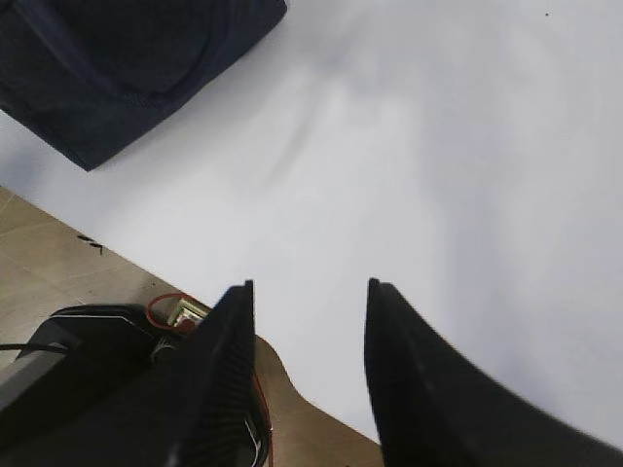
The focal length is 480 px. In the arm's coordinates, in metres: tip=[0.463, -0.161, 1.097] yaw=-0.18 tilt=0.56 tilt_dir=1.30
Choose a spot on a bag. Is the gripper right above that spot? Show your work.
Bag: pixel (95, 72)
Spot straight below the gripper: (285, 290)
Error right in the picture ≈ -0.111 m
Error up in the picture ≈ 0.127 m
Picture right, in the arm's axes = (cos(yaw), sin(yaw)) = (cos(-0.18), sin(-0.18)) = (0.984, -0.179)
Picture up, in the arm's axes = (-sin(yaw), cos(yaw)) = (0.179, 0.984)
Move = error right × picture right + error up × picture up = -0.111 × (0.984, -0.179) + 0.127 × (0.179, 0.984) = (-0.086, 0.145) m
Goal = tip + move = (0.463, -0.161) + (-0.086, 0.145) = (0.377, -0.016) m
Distance to move = √((-0.086)² + 0.145²) = 0.169 m
Lined up (within 0.02 m)? 0.169 ≥ 0.02, so no
